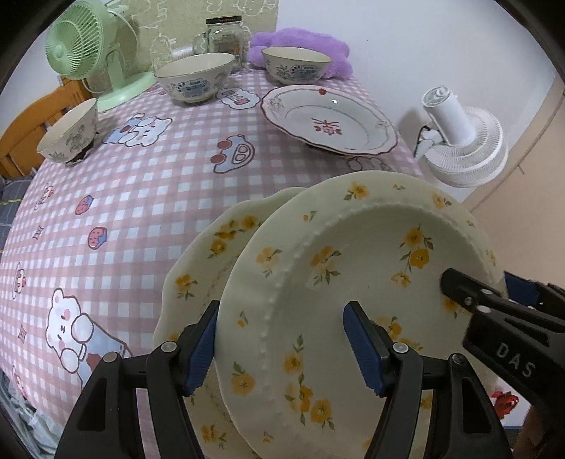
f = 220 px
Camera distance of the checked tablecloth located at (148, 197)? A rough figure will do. It's roughly 0.18 metres from the lens.
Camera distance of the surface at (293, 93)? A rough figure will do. It's roughly 0.25 metres from the lens.
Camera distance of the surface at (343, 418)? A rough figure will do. It's roughly 0.10 metres from the lens.
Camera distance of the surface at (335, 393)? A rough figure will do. It's roughly 0.10 metres from the lens.
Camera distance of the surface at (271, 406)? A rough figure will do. It's roughly 0.08 metres from the lens.
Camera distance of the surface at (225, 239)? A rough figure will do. It's roughly 0.14 metres from the lens.
